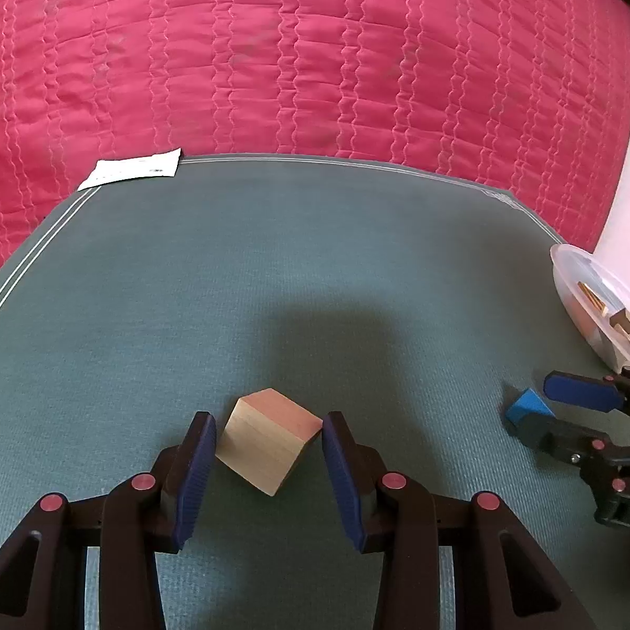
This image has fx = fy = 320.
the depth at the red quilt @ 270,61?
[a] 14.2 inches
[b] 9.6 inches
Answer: a
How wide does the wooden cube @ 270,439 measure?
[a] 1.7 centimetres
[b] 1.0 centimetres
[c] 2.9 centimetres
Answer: c
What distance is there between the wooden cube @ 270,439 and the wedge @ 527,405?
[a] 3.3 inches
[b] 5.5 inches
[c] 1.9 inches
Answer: b
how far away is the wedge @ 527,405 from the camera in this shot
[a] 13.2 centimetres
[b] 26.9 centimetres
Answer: a
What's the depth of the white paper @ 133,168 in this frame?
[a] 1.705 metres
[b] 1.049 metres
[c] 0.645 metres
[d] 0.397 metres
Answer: d
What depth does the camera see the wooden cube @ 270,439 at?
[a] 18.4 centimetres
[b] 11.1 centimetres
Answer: b
